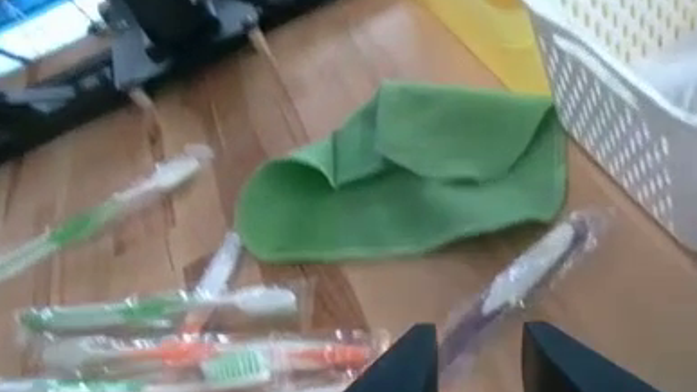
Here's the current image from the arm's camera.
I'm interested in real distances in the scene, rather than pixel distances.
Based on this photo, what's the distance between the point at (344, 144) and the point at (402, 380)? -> 0.289 m
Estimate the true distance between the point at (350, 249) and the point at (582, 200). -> 0.122 m
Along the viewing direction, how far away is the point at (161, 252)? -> 0.371 m
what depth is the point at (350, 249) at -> 0.312 m
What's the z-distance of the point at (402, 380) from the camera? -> 0.077 m
